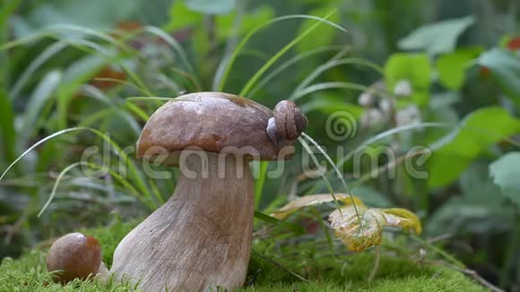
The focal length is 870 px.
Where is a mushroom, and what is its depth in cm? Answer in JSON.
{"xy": [75, 258], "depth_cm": 47.0}
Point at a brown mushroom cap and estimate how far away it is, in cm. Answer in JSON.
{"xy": [211, 128], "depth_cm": 46.2}
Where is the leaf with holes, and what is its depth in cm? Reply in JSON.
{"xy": [369, 225], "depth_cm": 49.4}
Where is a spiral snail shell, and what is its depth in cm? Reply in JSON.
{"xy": [285, 123], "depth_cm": 47.1}
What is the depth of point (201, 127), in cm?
46.3
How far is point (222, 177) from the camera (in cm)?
49.8
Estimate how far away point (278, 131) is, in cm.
47.4
